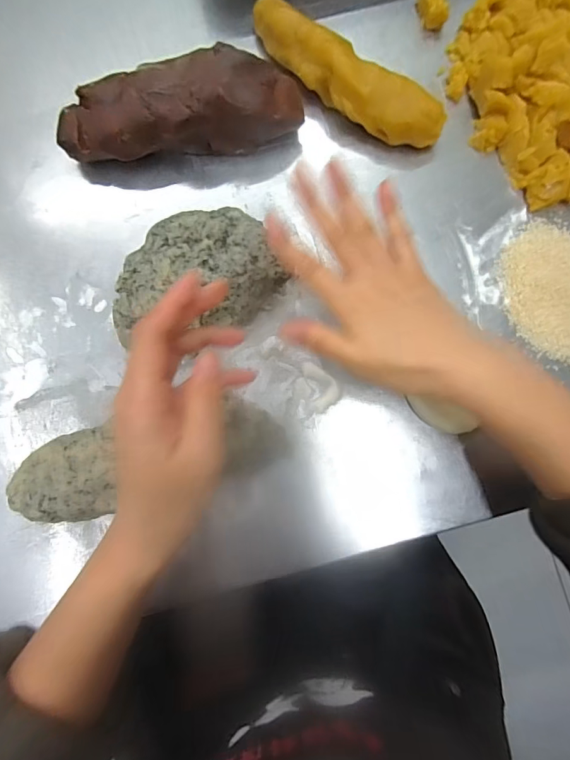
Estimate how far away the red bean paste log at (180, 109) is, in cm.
34.3
